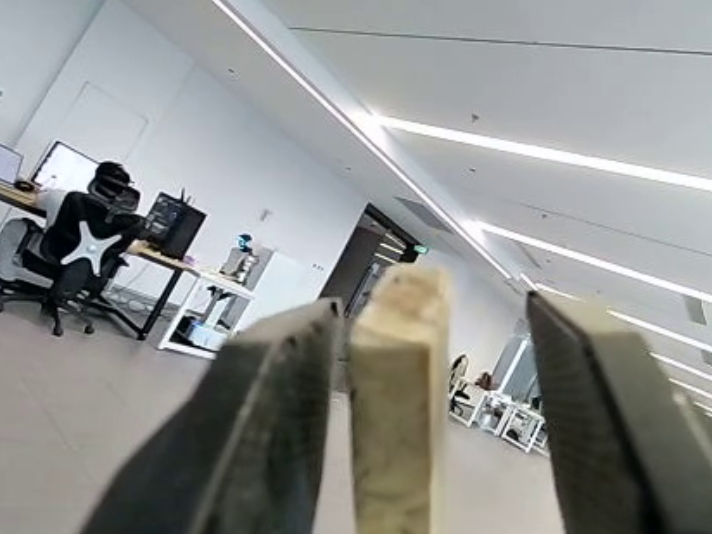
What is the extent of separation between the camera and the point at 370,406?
0.085 meters

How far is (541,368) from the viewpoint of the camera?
94mm

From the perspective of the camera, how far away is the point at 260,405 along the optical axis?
0.066 metres

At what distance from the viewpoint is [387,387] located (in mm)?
83

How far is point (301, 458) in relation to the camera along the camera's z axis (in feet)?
0.265

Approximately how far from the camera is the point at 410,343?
0.263 feet

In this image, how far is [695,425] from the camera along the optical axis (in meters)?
0.058

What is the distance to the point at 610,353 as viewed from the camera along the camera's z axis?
2.67 inches

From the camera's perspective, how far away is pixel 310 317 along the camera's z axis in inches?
3.59
